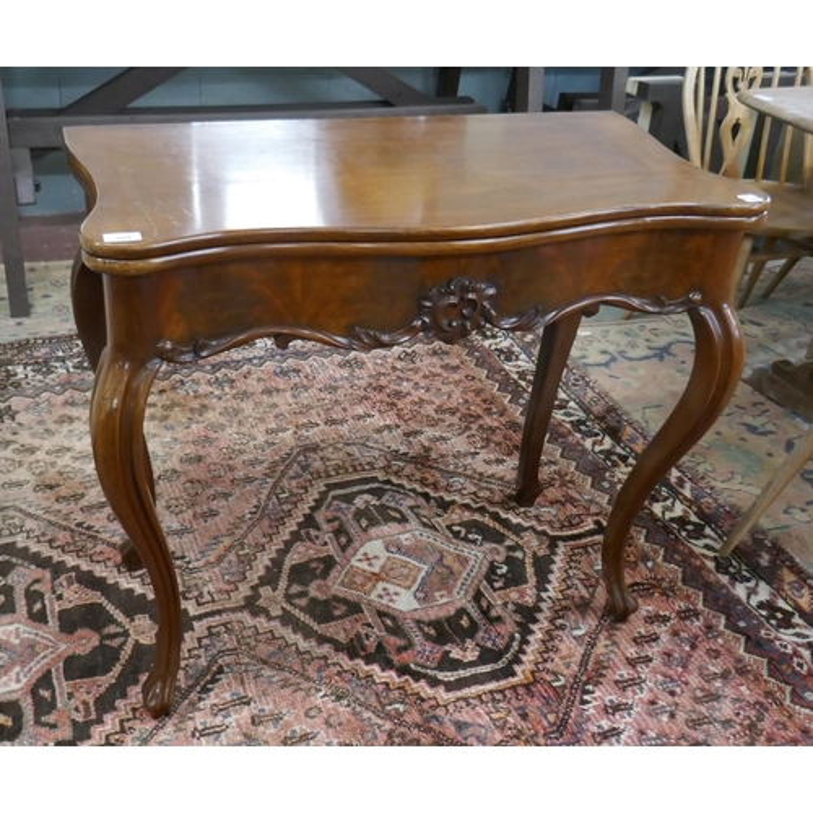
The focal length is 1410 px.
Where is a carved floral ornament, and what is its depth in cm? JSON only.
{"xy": [431, 322], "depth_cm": 174.8}
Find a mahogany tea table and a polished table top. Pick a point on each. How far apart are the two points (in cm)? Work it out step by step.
Mahogany tea table: at (387, 273), depth: about 170.2 cm
Polished table top: at (378, 181), depth: about 181.4 cm
Gap in the image plane: about 13.0 cm
Depth gap = 181.4 - 170.2 = 11.2 cm
Total distance = sqrt(gap in the image plane^2 + depth gap^2) = sqrt(13.0^2 + 11.2^2) = 17.2 cm
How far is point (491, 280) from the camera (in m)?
1.746
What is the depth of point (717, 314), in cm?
187.2
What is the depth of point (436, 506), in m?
2.418
